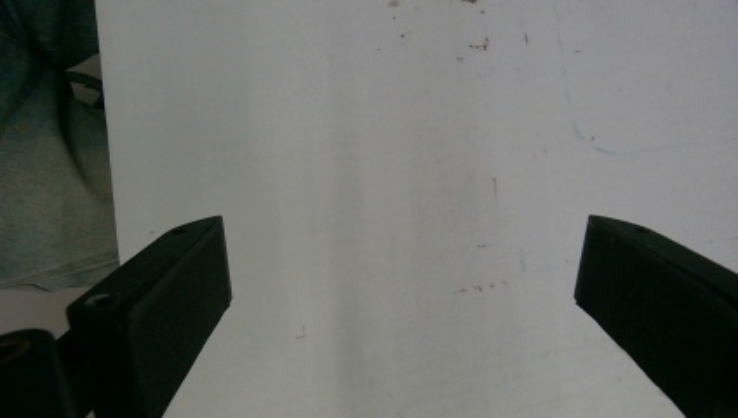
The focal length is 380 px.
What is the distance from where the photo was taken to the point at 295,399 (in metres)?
0.233

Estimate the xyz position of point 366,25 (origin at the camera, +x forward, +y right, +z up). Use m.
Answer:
(0.248, -0.001, 0.120)

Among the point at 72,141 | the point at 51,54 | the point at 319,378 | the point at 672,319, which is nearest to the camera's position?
the point at 672,319

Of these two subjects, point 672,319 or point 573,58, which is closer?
point 672,319

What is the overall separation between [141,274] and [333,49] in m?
0.211

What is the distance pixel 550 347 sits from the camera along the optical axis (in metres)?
0.256

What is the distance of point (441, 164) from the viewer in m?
0.251

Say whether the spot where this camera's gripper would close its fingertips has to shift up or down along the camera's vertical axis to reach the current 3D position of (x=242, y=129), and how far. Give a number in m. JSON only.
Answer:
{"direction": "up", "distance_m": 0.056}

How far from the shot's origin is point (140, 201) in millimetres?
226

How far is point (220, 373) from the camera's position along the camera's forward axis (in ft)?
0.749

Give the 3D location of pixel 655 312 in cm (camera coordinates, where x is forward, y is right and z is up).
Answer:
(7.4, 5.7, -2.1)

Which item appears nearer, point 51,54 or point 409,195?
point 409,195

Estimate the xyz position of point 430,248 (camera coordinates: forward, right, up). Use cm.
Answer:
(24.8, 4.1, -2.6)

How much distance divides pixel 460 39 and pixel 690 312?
9.12 inches

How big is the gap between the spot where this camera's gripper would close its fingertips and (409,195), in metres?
0.137

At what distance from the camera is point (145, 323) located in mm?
62

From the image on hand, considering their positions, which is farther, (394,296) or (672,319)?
(394,296)

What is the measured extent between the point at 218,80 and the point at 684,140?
0.329m

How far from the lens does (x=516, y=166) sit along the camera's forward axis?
0.845ft

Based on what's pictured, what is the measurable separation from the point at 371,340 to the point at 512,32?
229mm

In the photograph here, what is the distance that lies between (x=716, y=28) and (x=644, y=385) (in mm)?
268

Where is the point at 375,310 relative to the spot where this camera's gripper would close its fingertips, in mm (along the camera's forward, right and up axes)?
(129, -5, -59)

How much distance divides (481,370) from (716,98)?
266mm

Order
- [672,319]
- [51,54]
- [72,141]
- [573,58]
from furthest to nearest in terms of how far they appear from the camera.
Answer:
[51,54]
[72,141]
[573,58]
[672,319]

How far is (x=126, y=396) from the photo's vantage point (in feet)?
0.199

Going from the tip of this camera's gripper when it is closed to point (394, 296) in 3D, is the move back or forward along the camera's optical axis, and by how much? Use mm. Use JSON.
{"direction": "forward", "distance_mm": 131}

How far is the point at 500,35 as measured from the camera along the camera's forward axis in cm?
26.0
